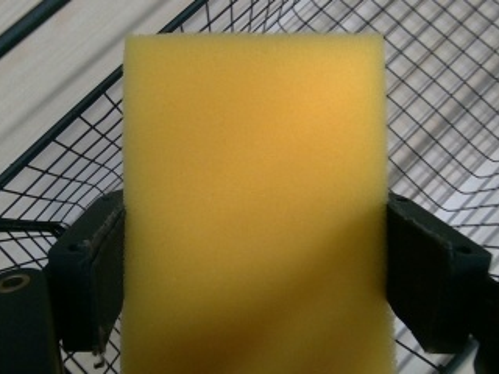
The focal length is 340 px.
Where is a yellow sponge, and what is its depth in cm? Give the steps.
Location: (254, 109)
Endpoints: (127, 204), (384, 204)
Size in pixels = 384 - 127 = 257 px
Physical size: about 6.4 cm
Depth = focal length * physical size / size in pixels = 340 * 6.4 / 257 = 8.5 cm
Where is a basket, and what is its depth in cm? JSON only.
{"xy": [468, 47], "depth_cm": 19.6}
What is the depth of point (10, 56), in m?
0.202
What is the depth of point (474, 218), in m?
0.187
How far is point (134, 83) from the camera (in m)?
0.082
